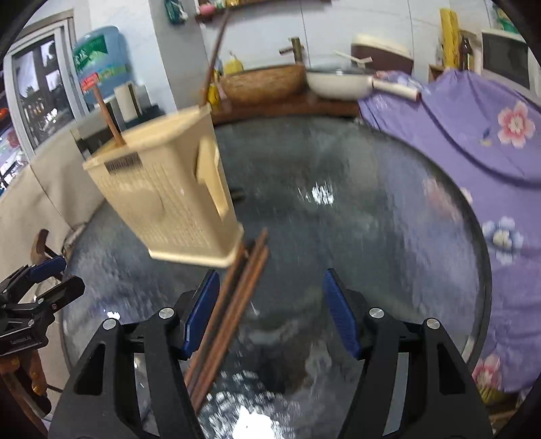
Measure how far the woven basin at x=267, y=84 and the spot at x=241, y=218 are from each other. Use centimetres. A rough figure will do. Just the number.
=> 64
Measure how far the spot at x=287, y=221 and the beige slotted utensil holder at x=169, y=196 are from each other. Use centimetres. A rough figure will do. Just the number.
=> 15
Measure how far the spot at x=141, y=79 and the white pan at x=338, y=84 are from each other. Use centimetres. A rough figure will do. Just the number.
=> 92
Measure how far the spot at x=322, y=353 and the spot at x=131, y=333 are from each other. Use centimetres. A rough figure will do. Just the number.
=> 15
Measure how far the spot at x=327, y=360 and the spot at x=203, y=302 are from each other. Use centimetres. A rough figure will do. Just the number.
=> 13
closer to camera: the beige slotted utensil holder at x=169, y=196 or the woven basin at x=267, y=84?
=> beige slotted utensil holder
